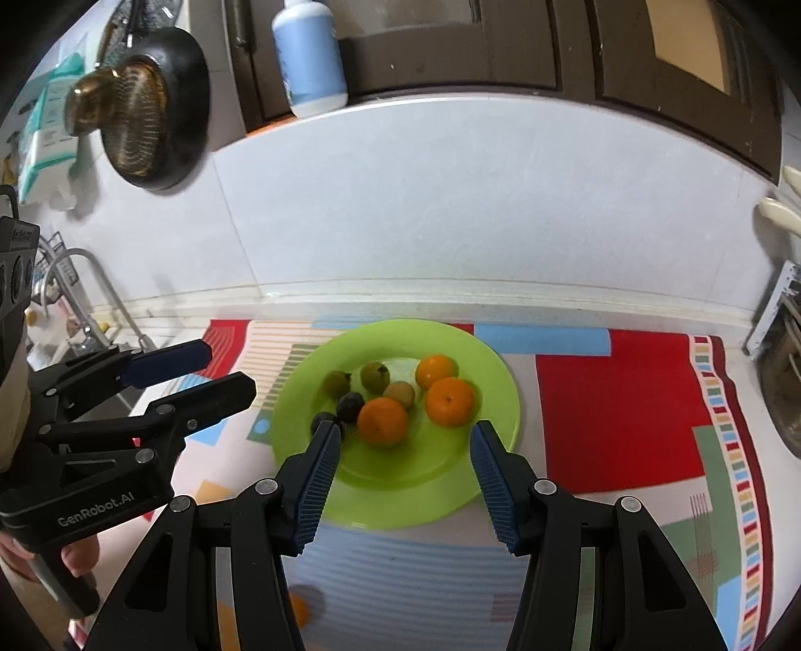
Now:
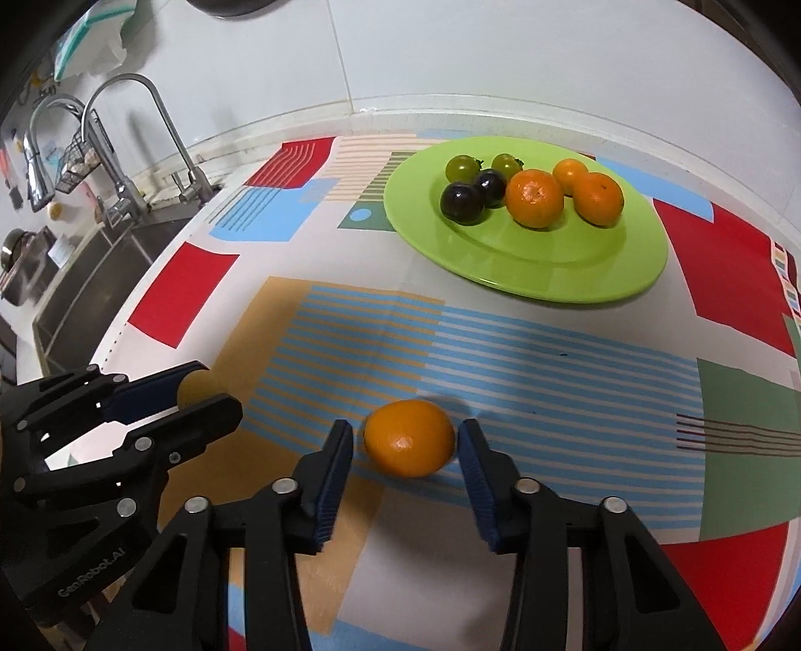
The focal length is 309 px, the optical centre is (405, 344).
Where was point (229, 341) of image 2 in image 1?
hidden
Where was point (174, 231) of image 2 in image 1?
[134, 389]
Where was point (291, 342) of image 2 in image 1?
hidden
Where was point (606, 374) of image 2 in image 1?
[427, 571]
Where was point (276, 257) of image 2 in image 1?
[207, 460]
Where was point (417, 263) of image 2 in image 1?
hidden
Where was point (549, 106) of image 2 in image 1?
[427, 280]
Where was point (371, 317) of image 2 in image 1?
hidden
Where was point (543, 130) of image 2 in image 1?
[422, 308]
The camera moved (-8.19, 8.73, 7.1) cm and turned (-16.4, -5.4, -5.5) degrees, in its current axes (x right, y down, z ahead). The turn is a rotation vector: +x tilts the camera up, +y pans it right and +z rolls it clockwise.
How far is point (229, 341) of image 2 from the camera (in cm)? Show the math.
In image 1: hidden, so can't triangulate
Depth ≈ 17.4 cm
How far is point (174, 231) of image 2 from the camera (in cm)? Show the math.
In image 1: (134, 389)
Lens distortion: too large to triangulate
Depth ≈ 33.1 cm
